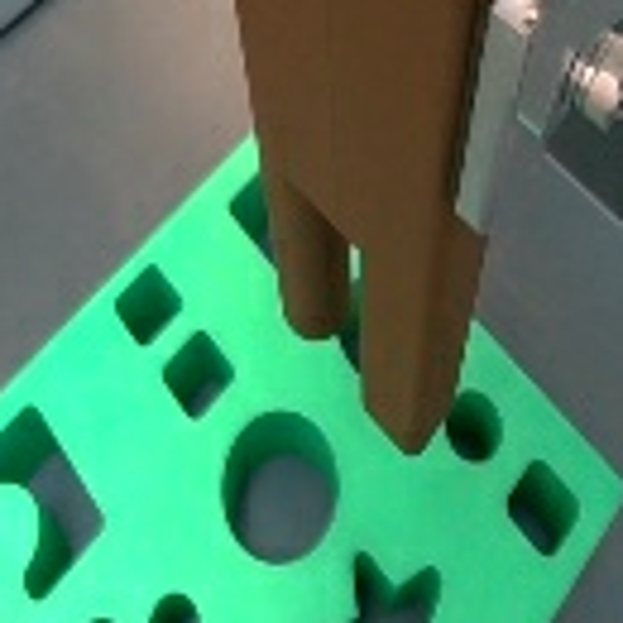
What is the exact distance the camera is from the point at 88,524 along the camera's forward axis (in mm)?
386

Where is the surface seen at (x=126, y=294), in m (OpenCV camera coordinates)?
(-0.094, -0.007, 0.385)

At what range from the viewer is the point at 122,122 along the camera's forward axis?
47.5 cm

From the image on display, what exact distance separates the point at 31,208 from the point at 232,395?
0.588 ft

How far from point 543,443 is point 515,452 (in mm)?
14

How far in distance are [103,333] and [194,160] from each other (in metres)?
0.124

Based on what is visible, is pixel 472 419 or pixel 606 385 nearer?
pixel 472 419

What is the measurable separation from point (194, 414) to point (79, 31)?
0.758ft

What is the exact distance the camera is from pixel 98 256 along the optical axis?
44.3 cm

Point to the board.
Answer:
(198, 620)

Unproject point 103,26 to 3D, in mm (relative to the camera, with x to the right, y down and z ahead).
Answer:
(-144, -147, 502)

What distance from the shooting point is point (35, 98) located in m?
0.482

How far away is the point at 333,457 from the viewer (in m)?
0.356

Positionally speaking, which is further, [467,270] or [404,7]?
[467,270]

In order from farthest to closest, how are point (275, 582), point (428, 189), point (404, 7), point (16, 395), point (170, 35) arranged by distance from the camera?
point (170, 35)
point (16, 395)
point (275, 582)
point (428, 189)
point (404, 7)

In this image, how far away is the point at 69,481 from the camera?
394 mm

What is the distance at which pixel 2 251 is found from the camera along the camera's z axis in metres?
0.445

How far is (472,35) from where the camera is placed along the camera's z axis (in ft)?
0.359
